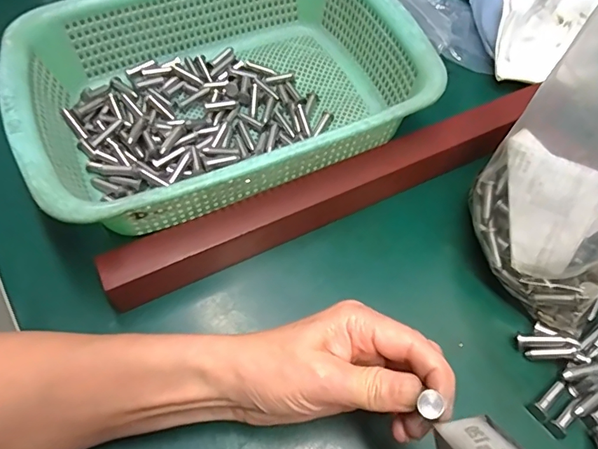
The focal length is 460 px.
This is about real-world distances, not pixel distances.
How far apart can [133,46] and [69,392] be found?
29.7 cm

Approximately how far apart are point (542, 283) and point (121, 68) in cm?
38.6

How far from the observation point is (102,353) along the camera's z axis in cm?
25.5

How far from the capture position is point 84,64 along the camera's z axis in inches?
15.81

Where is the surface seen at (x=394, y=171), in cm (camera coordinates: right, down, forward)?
(7.2, -4.0, 34.4)

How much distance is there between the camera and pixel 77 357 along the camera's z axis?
253 millimetres

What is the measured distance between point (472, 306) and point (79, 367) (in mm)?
257

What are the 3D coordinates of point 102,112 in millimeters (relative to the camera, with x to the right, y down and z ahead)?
(-163, -94, 386)

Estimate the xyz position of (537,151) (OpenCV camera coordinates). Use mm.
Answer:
(156, -48, 297)

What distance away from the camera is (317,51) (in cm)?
44.6

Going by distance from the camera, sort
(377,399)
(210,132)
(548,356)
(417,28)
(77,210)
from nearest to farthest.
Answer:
(377,399) → (77,210) → (548,356) → (417,28) → (210,132)

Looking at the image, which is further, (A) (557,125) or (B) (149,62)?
(B) (149,62)

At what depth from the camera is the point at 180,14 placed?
0.41 metres

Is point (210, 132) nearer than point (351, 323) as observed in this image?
No

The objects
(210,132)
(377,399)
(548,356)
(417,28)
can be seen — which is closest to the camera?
(377,399)

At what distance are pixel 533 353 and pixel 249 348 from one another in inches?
7.62

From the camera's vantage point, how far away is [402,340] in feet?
0.74

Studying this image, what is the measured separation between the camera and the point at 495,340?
0.32 m

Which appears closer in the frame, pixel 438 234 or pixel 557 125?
pixel 557 125

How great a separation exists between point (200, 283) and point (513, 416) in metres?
0.22

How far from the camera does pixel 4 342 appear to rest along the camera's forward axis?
260 millimetres

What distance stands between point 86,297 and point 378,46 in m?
0.30

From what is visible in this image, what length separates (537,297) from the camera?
1.010 ft
